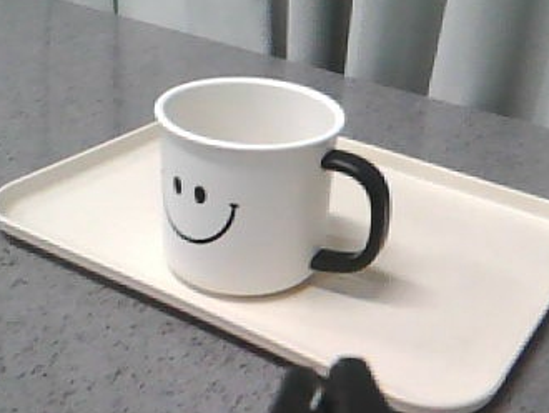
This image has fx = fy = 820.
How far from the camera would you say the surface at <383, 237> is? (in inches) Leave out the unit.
15.6
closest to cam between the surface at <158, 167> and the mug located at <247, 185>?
mug located at <247, 185>
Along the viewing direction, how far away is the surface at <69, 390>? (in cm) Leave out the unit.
35.6
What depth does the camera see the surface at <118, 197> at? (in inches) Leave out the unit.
20.0
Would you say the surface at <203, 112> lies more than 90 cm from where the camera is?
Nope
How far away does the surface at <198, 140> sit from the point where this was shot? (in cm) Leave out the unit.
37.4
